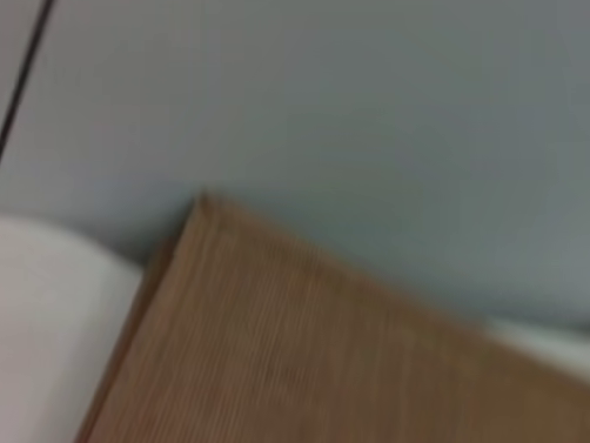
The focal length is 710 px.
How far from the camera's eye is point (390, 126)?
0.33 metres

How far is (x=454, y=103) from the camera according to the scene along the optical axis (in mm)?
323

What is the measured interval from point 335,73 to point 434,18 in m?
0.05

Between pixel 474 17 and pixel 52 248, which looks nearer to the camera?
pixel 474 17

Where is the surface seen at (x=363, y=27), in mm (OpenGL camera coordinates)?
(28, 78, -291)

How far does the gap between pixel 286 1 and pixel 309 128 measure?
6.7 cm

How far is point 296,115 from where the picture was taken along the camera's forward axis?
0.33 metres

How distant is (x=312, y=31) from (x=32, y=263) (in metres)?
0.18

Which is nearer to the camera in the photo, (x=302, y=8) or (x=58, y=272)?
(x=302, y=8)

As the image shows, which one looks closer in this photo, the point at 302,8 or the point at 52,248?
the point at 302,8

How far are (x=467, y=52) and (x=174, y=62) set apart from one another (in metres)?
0.12

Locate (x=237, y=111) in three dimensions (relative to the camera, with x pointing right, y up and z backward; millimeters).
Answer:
(-25, 49, -322)

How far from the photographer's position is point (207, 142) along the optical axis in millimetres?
336

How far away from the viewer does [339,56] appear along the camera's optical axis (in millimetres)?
301

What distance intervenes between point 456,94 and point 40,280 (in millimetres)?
215

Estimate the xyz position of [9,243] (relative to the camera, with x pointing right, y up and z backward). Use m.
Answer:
(-0.139, -0.011, -0.357)

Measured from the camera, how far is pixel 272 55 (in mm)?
299

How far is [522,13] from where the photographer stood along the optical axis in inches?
11.34

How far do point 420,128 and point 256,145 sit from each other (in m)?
0.08

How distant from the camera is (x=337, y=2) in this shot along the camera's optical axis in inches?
11.09

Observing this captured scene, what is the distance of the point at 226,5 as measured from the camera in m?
0.28
